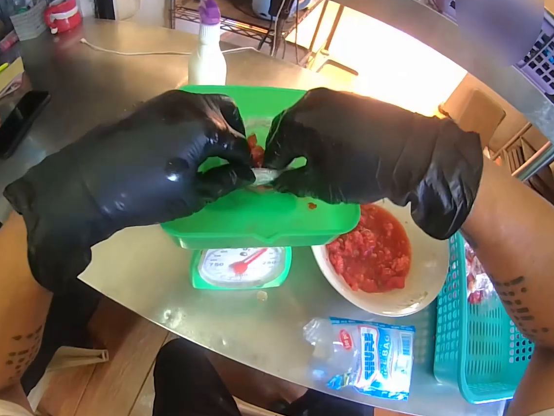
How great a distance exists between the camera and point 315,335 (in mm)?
357

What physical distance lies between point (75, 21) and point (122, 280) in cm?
80.7

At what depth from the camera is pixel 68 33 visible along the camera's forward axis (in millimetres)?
614

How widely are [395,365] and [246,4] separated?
1.186 metres

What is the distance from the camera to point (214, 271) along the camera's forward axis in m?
0.336

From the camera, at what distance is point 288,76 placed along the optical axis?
1.979ft

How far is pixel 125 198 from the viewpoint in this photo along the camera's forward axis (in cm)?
14.2

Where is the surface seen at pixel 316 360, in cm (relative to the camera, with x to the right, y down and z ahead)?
(5.4, 19.6, 35.3)

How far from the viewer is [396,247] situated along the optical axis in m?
0.430

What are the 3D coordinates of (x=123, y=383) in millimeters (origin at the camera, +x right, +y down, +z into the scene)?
(-575, 655, 883)

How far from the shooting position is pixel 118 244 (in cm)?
37.4

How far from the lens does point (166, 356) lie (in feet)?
1.896

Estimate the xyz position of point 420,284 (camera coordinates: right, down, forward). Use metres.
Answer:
(0.205, 0.104, 0.381)

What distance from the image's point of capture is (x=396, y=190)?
0.163 metres
